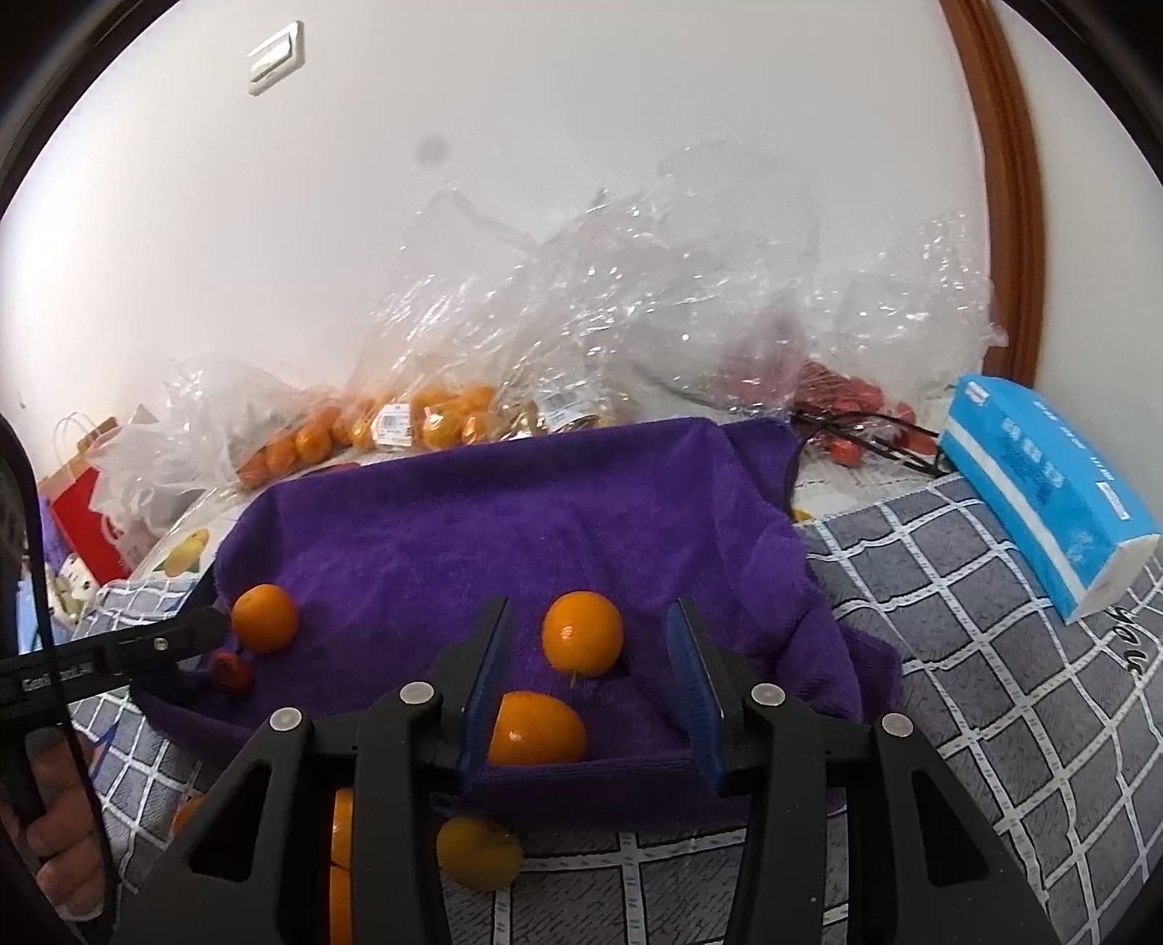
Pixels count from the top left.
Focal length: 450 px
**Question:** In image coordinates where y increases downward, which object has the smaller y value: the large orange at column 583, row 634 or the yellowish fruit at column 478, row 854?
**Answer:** The large orange.

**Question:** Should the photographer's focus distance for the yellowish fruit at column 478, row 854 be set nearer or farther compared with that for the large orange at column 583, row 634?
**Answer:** Nearer.

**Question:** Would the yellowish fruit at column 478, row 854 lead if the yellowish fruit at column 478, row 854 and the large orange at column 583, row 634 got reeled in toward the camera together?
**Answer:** Yes.

